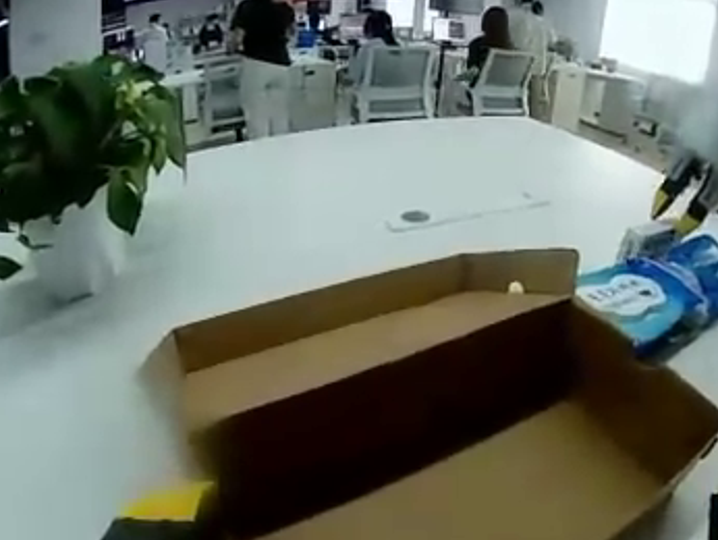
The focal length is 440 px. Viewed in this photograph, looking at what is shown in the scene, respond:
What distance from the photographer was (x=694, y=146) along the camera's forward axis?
1.209 ft

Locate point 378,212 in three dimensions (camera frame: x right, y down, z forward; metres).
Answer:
(0.028, -0.084, 0.645)

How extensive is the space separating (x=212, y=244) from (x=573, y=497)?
0.528 m

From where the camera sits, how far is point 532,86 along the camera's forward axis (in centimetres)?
323.0

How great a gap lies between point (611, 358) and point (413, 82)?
2722mm

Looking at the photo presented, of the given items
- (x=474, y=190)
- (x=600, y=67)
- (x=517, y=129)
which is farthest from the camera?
(x=600, y=67)

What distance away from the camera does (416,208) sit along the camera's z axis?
25.72 inches

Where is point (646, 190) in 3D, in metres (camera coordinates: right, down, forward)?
(0.574, -0.174, 0.743)

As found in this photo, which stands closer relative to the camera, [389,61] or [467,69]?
[389,61]

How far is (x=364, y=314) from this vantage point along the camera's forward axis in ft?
1.348

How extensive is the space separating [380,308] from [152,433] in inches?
9.49

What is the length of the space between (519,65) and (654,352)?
9.808 feet

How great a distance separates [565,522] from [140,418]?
0.347 metres

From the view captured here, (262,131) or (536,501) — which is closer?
(536,501)

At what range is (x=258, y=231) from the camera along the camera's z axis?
2.026 feet

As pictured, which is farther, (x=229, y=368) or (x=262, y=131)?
(x=262, y=131)

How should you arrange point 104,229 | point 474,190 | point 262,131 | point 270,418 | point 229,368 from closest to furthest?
point 270,418 < point 229,368 < point 104,229 < point 474,190 < point 262,131

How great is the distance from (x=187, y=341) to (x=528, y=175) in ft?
2.225

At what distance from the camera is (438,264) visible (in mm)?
435

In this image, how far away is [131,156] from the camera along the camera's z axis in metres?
0.474

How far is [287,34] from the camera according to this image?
2.474 m

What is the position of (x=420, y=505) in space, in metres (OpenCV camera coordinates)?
(0.034, 0.155, 0.258)

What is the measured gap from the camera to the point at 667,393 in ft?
0.738
